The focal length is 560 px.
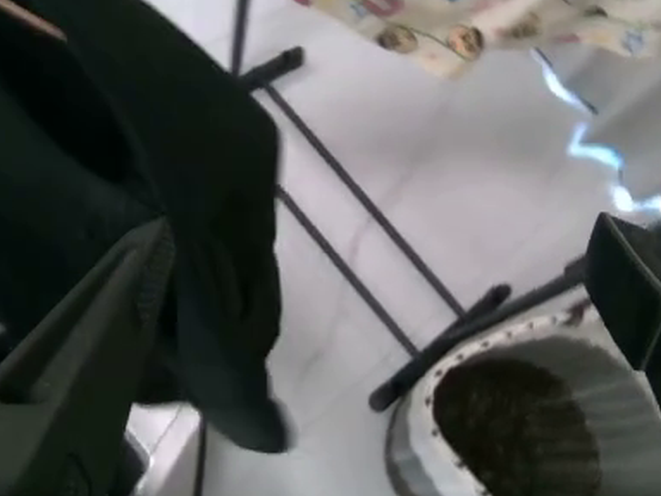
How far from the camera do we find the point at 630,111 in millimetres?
1221

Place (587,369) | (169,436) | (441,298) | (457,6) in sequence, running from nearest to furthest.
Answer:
(457,6) < (169,436) < (587,369) < (441,298)

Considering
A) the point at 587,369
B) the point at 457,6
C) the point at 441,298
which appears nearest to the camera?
the point at 457,6

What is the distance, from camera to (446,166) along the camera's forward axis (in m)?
1.275

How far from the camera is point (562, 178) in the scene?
4.378 feet

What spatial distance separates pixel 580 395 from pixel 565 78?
2.460 feet

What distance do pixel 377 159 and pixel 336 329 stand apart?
400mm

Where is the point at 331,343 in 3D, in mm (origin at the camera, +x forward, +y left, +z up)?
(1078, -2, -184)

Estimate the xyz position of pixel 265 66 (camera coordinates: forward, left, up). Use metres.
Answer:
(1.221, 0.143, 0.403)

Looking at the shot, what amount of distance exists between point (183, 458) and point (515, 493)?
647 mm

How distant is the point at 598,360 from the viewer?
88.3 cm

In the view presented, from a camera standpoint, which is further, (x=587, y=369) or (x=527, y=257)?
(x=527, y=257)

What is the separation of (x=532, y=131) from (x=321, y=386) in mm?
815

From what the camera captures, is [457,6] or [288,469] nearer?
[457,6]

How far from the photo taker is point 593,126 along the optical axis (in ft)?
4.284

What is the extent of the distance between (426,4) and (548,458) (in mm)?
861

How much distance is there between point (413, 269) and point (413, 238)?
0.235 ft

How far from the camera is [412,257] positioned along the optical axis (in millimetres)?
1177

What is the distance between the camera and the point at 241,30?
1.019m

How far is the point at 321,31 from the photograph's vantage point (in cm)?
131.3

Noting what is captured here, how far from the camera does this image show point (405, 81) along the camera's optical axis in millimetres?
1319

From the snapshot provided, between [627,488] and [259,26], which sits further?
[259,26]

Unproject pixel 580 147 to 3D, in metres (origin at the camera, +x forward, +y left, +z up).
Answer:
(1.368, -0.627, 0.254)
